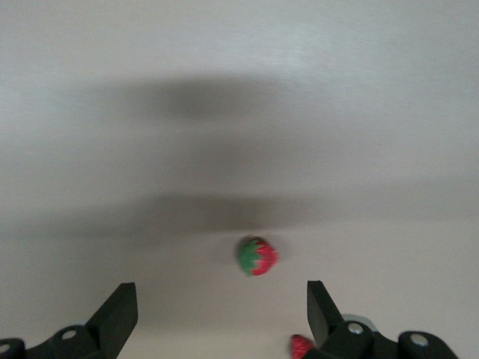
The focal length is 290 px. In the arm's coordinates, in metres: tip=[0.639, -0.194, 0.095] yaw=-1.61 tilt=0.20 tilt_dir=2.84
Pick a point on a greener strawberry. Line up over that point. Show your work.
Greener strawberry: at (257, 256)
Spot straight below the gripper: (233, 212)
Offset right in the image ≈ 0.020 m
Offset up in the image ≈ -0.034 m
Image right, in the arm's axes = (cos(yaw), sin(yaw)) = (cos(-1.61), sin(-1.61)) = (-0.039, -0.999)
Image up, in the arm's axes = (-sin(yaw), cos(yaw)) = (0.999, -0.039)
Move = offset right × image right + offset up × image up = 0.020 × (-0.039, -0.999) + (-0.034) × (0.999, -0.039) = (-0.035, -0.019) m
New position = tip + move = (0.639, -0.194) + (-0.035, -0.019) = (0.604, -0.213) m
Distance to move = √((-0.035)² + (-0.019)²) = 0.040 m
Lined up to begin with (within 0.02 m)? 0.040 ≥ 0.02, so no
